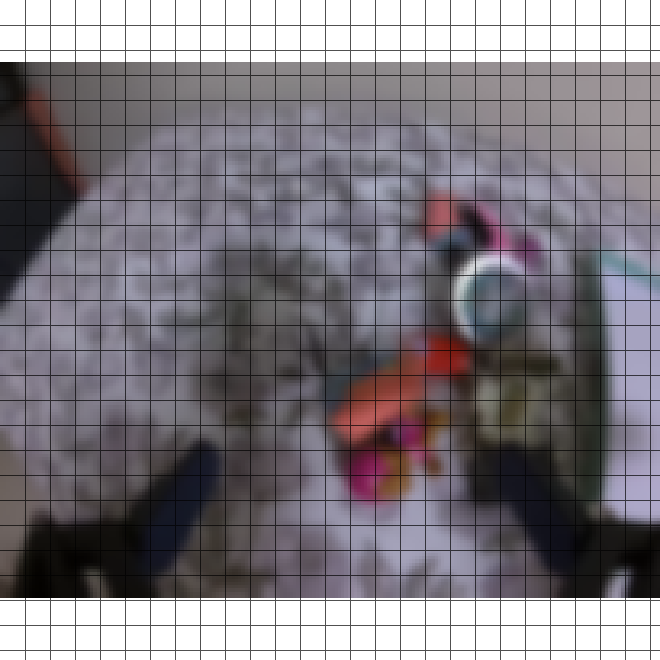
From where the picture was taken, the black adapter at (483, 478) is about 17 centimeters away.
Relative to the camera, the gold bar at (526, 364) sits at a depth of 20 centimeters.
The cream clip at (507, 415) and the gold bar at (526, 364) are 4 centimeters apart.
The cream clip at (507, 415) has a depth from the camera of 19 centimeters.
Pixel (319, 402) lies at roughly 23 centimeters from the camera.
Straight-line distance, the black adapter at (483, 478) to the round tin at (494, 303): 12 centimeters.
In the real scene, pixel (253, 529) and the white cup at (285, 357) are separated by 13 centimeters, point to point.
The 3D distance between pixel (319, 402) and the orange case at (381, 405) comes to 6 centimeters.
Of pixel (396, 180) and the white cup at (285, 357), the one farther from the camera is pixel (396, 180).
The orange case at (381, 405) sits 19 centimeters from the camera.
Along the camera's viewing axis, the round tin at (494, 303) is 21 centimeters out.
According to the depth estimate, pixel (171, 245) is 35 centimeters from the camera.
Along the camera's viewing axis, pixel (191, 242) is 34 centimeters out.
